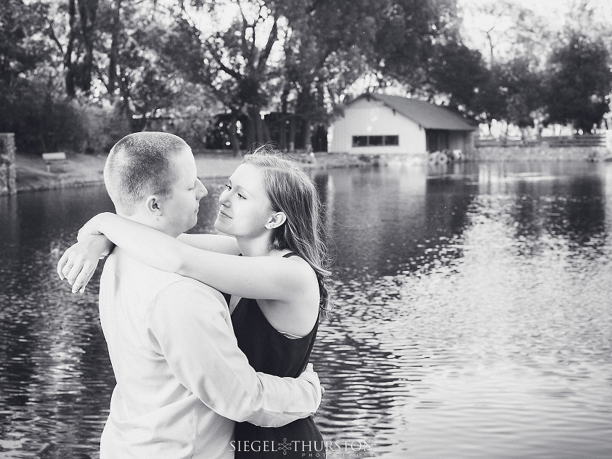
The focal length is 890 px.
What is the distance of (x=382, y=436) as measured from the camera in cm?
511

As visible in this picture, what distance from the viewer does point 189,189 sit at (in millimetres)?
2333

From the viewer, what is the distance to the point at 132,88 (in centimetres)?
4312

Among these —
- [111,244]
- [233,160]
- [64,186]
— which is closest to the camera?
[111,244]

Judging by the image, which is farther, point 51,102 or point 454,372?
point 51,102

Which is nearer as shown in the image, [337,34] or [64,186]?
[64,186]

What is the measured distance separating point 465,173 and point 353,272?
29715 mm

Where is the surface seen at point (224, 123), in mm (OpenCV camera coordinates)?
(-4732, -6189, 51729)

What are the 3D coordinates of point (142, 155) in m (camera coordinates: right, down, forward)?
(-0.41, -0.19, 2.23)

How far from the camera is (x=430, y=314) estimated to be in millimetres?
8505

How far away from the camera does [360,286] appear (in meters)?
10.1

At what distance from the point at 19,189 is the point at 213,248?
85.4 ft

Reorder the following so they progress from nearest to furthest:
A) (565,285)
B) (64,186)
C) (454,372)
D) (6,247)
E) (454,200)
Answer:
(454,372) → (565,285) → (6,247) → (454,200) → (64,186)

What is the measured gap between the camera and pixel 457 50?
61923 mm

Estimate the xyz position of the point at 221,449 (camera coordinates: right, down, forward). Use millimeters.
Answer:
(-225, 588, 2372)

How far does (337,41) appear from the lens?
49258 millimetres

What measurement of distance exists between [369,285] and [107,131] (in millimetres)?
30105

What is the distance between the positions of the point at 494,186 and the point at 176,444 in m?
27.1

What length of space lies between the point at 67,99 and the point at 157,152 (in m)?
35.2

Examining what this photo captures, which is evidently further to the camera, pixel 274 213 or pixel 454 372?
pixel 454 372

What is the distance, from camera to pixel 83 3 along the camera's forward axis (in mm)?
38582

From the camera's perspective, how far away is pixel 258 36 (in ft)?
148

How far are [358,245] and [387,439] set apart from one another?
8.79 meters
